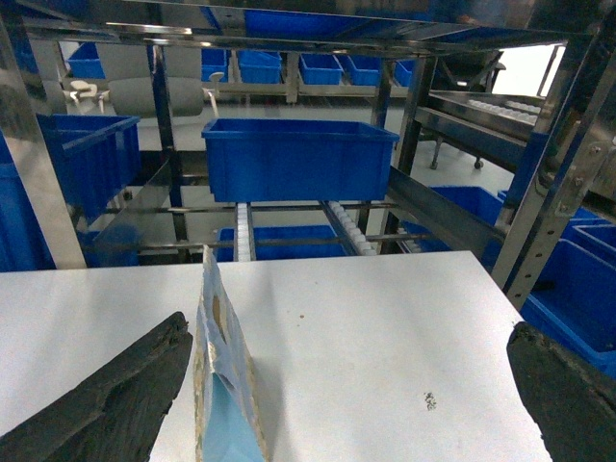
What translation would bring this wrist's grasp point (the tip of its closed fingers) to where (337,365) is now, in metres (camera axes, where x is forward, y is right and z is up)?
(0.308, 0.015, -0.111)

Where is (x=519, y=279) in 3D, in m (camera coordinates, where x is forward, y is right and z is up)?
(0.719, 0.383, -0.075)

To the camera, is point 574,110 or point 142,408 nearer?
point 142,408

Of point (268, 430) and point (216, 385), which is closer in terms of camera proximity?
point (216, 385)

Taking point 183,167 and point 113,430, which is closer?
point 113,430

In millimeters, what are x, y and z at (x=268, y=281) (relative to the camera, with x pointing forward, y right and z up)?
(511, -62, -55)

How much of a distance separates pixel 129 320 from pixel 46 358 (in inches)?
3.33

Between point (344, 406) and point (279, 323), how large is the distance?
0.124 meters

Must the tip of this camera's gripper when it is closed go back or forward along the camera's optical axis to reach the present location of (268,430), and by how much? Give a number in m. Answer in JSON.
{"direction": "forward", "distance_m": 0.244}

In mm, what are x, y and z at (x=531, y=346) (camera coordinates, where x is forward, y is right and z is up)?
(91, 52, -25)

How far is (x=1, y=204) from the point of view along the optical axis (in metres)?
0.520

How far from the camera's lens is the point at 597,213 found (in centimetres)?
61.0

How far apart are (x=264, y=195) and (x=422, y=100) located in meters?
0.571

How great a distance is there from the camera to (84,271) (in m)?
0.501

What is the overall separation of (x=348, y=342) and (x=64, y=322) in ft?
1.065

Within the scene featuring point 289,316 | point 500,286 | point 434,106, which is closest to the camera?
point 289,316

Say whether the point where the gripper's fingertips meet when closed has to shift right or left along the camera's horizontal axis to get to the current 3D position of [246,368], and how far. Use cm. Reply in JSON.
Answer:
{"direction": "left", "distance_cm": 6.9}

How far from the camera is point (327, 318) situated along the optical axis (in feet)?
1.527

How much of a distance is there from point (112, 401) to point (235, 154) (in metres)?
0.882

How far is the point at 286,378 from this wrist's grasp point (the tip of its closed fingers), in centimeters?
31.5

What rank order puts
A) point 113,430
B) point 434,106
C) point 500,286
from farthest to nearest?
point 434,106 → point 500,286 → point 113,430

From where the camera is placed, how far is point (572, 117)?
0.508 m

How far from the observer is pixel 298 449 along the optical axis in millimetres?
334

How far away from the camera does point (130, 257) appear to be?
76.3 centimetres

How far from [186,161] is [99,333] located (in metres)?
0.882

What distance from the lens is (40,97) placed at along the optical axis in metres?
0.405

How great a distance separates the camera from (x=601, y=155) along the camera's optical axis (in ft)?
1.894
